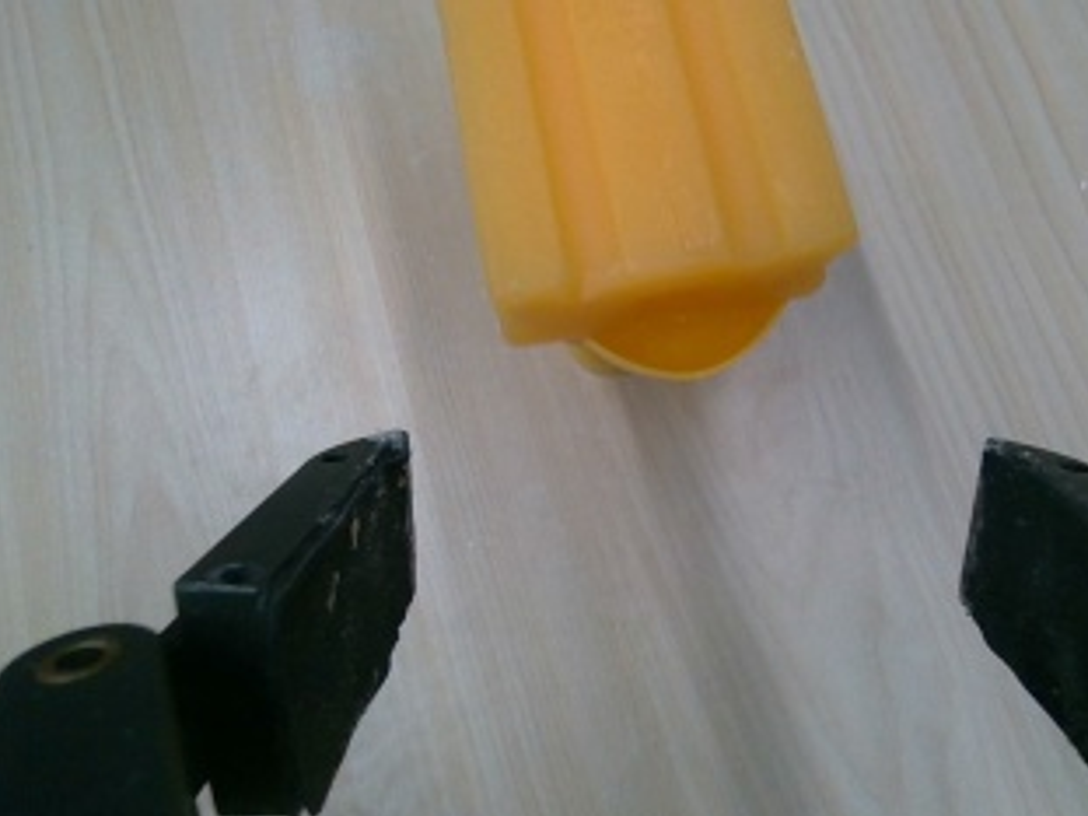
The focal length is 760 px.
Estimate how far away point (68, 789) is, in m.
0.049
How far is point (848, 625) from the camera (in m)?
0.212
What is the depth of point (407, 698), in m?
0.204
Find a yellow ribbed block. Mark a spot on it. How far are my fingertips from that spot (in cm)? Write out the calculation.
Where the fingertips would meet: at (674, 464), depth ≈ 11.2 cm
Yellow ribbed block: at (662, 215), depth ≈ 14.4 cm
Forward = object depth - fingertip depth = 14.4 - 11.2 = 3.2 cm
Right of the fingertips ≈ 0.0 cm
Down from the fingertips ≈ -4.5 cm
Total distance = √(forward² + right² + down²) = √(3.2² + 0.0² + (-4.5)²) = 5.5 cm
